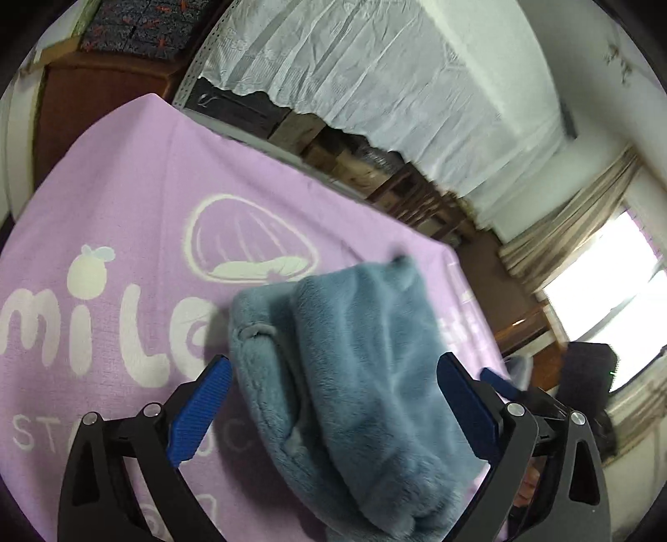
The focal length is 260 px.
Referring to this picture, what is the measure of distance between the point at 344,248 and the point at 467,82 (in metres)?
1.060

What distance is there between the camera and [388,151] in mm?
1042

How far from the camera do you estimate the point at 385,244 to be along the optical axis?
1.589 feet

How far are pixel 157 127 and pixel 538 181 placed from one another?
200.6 cm

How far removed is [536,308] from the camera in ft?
2.802

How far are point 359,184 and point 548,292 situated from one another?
150.8 centimetres

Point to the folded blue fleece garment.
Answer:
(358, 375)

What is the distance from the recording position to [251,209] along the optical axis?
0.281 meters

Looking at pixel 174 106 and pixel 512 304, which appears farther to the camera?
pixel 512 304

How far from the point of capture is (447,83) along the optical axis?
74.2cm

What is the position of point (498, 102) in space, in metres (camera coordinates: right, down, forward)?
(0.813, -0.891, 0.833)

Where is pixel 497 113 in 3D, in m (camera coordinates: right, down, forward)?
(0.820, -0.856, 0.883)

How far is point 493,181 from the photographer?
48.72 inches

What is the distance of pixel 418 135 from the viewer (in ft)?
3.165

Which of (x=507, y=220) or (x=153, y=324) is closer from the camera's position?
(x=153, y=324)

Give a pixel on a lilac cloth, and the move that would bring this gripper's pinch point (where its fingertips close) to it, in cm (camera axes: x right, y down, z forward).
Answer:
[124,217], offset (-16.6, -8.7, 1.7)

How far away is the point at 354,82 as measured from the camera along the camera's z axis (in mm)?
697

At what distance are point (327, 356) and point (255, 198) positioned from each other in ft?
0.758

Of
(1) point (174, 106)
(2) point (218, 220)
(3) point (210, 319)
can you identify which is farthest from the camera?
(1) point (174, 106)
